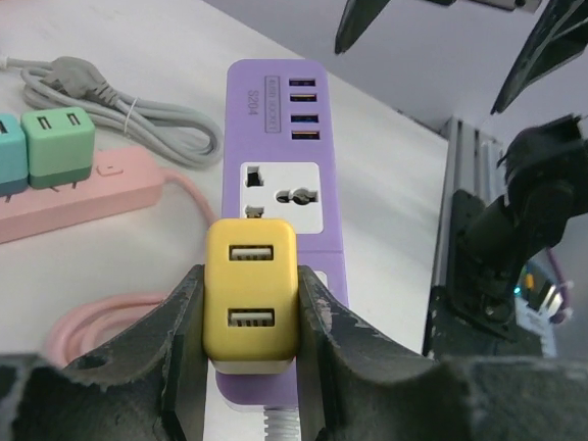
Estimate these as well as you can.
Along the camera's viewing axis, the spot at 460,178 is 583 millimetres out.
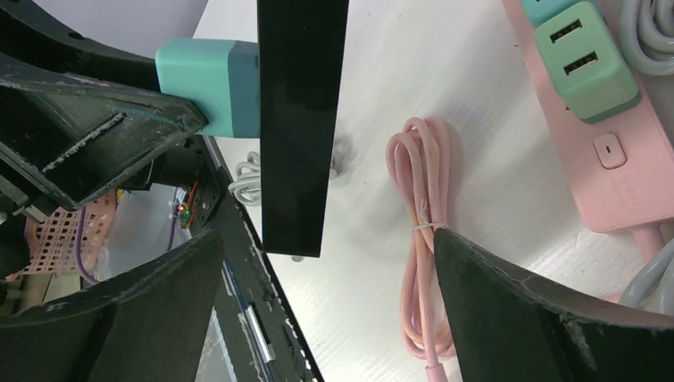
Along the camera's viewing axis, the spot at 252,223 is 480 millimetres out.
